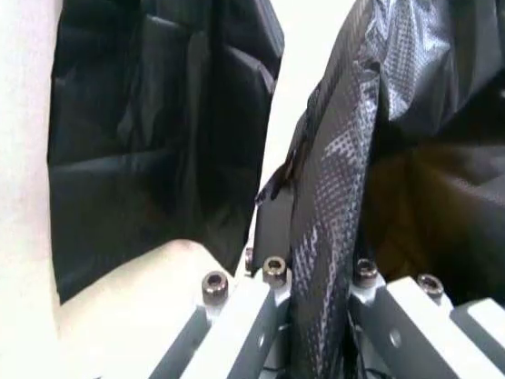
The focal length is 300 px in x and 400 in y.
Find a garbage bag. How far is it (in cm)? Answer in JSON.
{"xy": [167, 61], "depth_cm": 35.8}
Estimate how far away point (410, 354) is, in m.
0.071
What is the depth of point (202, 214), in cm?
45.2
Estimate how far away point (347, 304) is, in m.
0.093
